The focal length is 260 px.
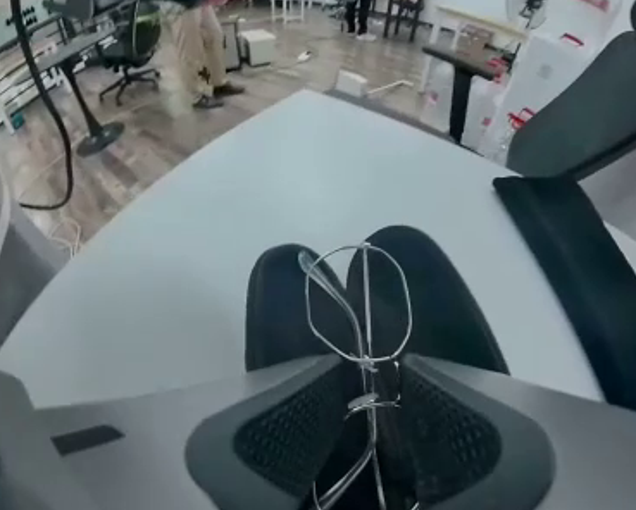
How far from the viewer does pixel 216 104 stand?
2.04 meters

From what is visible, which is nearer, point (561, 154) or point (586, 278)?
point (586, 278)

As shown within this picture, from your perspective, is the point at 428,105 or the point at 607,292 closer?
the point at 607,292

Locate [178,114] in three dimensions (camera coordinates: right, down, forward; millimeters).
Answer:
(-1245, -1162, 2016)

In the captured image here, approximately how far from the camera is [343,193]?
22.9cm

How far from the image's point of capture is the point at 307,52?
2.67m

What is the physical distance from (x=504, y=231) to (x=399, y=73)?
3049 millimetres

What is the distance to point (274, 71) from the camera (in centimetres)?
243.4

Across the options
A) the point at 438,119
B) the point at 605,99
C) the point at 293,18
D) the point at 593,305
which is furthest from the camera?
the point at 293,18

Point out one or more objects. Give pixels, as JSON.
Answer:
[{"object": "case", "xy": [447, 302]}, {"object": "glasses", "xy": [359, 298]}]

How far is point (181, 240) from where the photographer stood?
20.6 cm

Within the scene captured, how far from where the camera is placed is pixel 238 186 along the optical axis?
236 mm

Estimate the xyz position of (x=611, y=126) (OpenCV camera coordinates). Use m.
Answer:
(0.435, -0.195, 0.211)

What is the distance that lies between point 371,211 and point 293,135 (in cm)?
13.7

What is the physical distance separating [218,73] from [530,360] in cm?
280.8

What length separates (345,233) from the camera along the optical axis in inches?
8.07

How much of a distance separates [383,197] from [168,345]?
0.20m

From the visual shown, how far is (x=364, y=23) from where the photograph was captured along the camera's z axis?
314.2cm
